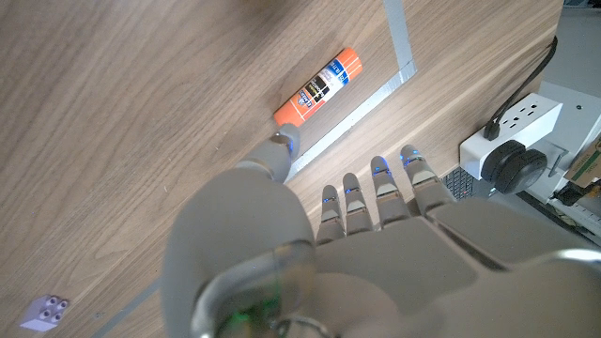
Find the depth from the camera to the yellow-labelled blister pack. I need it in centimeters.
Can't see any yellow-labelled blister pack
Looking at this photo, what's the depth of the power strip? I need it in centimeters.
~34.7 cm
